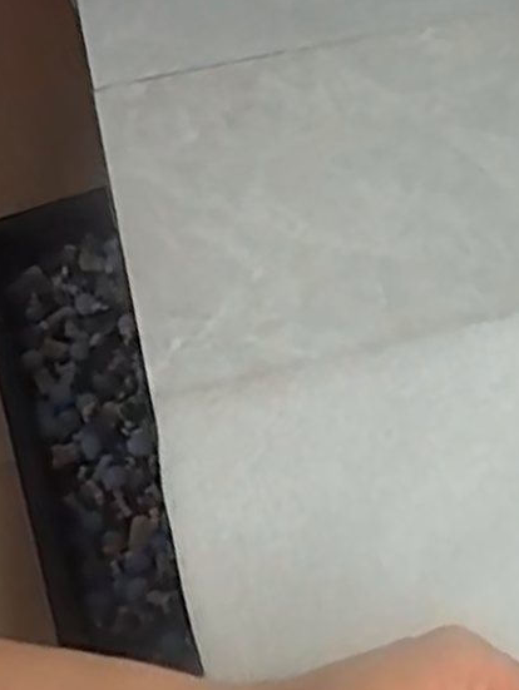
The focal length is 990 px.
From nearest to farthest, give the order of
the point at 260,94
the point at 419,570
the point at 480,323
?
the point at 419,570
the point at 480,323
the point at 260,94

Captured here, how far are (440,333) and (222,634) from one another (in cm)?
13.4

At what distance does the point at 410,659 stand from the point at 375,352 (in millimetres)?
130

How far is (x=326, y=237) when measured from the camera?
1.334ft

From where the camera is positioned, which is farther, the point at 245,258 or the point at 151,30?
the point at 151,30

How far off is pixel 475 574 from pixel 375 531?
3.5cm

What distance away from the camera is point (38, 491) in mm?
1085

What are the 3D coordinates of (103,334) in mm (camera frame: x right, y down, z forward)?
(-186, -15, 1199)

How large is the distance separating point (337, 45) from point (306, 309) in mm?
151

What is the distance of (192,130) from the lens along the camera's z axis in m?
0.438

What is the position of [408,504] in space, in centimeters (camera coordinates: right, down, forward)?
(5.0, 5.2, 34.4)

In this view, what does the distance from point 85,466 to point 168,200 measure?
0.722 m

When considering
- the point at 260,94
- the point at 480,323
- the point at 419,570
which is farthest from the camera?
the point at 260,94

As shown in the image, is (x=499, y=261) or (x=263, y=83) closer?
(x=499, y=261)

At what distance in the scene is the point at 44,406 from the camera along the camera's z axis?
112.9 cm

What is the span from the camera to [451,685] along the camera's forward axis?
263mm

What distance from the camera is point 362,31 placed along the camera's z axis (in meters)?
0.464

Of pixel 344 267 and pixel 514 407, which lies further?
pixel 344 267

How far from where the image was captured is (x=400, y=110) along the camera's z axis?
17.43 inches

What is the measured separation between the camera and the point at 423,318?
384mm

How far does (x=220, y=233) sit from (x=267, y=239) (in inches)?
0.79

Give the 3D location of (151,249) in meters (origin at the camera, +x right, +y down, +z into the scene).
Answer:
(-0.044, -0.040, 0.405)

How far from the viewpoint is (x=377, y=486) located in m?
0.346
